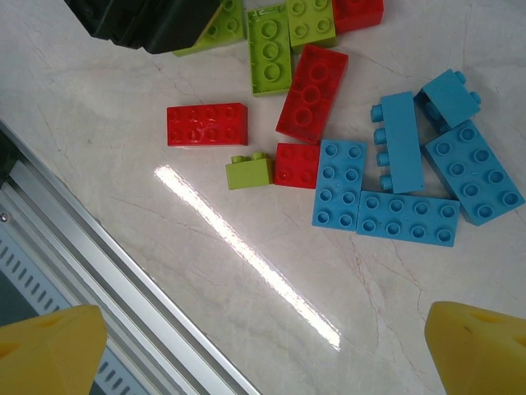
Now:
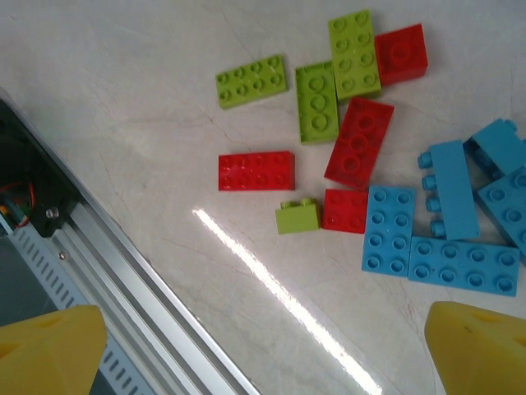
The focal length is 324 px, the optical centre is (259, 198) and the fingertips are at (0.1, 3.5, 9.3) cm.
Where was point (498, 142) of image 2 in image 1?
[446, 94]
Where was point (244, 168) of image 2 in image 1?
[194, 121]
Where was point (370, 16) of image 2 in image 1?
out of view
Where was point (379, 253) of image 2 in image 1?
[329, 207]
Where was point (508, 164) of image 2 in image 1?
[455, 117]
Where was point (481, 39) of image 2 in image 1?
out of view
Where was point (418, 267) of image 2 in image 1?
[366, 221]
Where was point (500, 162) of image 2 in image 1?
[447, 115]
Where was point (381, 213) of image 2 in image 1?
[332, 167]
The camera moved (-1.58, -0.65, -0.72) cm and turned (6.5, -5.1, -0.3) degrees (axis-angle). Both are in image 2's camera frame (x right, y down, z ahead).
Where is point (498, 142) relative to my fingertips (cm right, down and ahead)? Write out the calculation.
Same point in image 1: (446, 94)
Lens distortion: small
Without the rotation = (446, 94) rotated by (-6.5, 5.1, 0.3) degrees = (481, 130)
Parallax in x = 481 - 498 = -17 px
Pixels from centre = 481 - 259 = 222 px
Depth = (focal length · move right - pixels from centre · move ahead) / parallax = (324 · (-1.58) - 222 · (-0.72)) / (-17) = (-511.92 - (-159.84)) / (-17) = -352.08 / (-17) = 20.7 cm
Right of the camera ≈ 15.5 cm
Down from the camera ≈ -3.7 cm
From the fingertips = (right, down, depth) - fingertips = (15.5, -3.7, 20.7) - (0.1, 3.5, 9.3) = (15.4, -7.2, 11.4) cm
Between the fingers? no
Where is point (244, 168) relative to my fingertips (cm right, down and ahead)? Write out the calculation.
Same point in image 1: (194, 121)
Lens distortion: small
Without the rotation = (194, 121) rotated by (-6.5, 5.1, 0.3) degrees = (225, 160)
Parallax in x = 225 - 244 = -19 px
Pixels from centre = 225 - 259 = -34 px
Depth = (focal length · move right - pixels from centre · move ahead) / parallax = (324 · (-1.58) - (-34) · (-0.72)) / (-19) = (-511.92 - 24.48) / (-19) = -536.4 / (-19) = 28.2 cm
Right of the camera = (x - centre x) · depth / focal length = (244 - 259) · 28.2 / 324 = -1.3 cm
Down from the camera = (y - centre y) · depth / focal length = (168 - 198) · 28.2 / 324 = -2.6 cm
From the fingertips = (right, down, depth) - fingertips = (-1.3, -2.6, 28.2) - (0.1, 3.5, 9.3) = (-1.4, -6.1, 18.9) cm
Between the fingers? no
